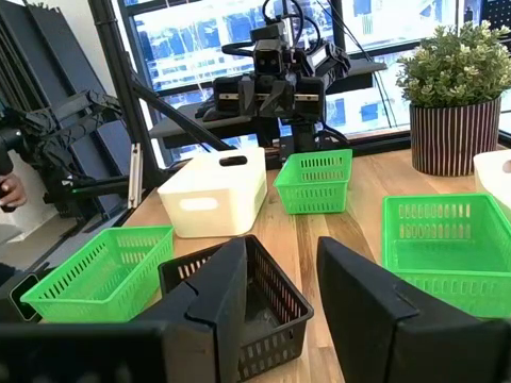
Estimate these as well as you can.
Keeping the green basket at 455,251 where it is, which way must the black basket at 280,312 be moved to reach it, right or left? right
With respect to the picture, does the black basket at 280,312 head down or up to reach the green basket at 455,251? up
which way does the green basket at 455,251 need to move to get to the white basket at 214,193? left or right? left
To reach the white basket at 214,193, which vertical direction in the picture must the black basket at 280,312 travel? up
Along the gripper's pointing axis, does a displacement of 5 inches bring the fingertips beyond the plane level with the green basket at 455,251? True or false? false
